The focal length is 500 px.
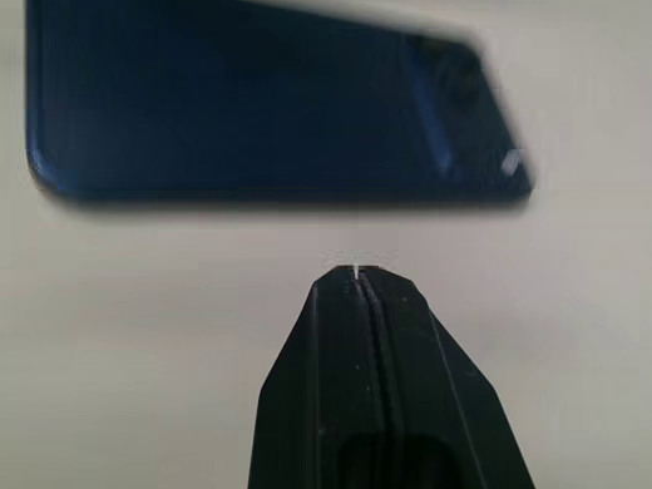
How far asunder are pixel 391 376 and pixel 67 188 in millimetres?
94

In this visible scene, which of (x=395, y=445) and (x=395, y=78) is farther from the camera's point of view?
(x=395, y=78)

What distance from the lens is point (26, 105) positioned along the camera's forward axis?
12.3 centimetres

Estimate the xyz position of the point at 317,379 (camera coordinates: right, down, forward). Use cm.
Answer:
(-0.1, 1.7, 6.3)

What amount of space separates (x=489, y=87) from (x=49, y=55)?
15.9 cm

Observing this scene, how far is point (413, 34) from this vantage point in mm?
199

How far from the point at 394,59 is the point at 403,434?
0.16 m

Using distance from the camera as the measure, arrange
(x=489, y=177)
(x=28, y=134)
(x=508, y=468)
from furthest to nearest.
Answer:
1. (x=489, y=177)
2. (x=28, y=134)
3. (x=508, y=468)

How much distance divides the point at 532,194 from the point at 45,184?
0.550 feet

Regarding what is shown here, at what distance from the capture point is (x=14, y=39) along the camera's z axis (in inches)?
5.19

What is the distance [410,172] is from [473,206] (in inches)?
1.12

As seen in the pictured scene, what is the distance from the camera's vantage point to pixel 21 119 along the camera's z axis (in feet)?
0.41

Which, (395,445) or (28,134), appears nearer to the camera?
(395,445)

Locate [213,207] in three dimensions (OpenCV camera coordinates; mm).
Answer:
(-30, -10, 132)

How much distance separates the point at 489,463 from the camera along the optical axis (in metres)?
0.06

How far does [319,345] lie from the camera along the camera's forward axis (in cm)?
6.8

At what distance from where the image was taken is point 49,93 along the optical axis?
125 mm

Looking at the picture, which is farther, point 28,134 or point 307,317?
point 28,134

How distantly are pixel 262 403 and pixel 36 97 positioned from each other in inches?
4.17

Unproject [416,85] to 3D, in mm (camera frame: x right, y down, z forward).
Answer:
(34, -59, 185)

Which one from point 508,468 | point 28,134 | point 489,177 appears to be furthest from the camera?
point 489,177

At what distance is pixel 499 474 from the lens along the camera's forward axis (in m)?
0.06

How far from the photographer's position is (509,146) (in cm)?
19.3
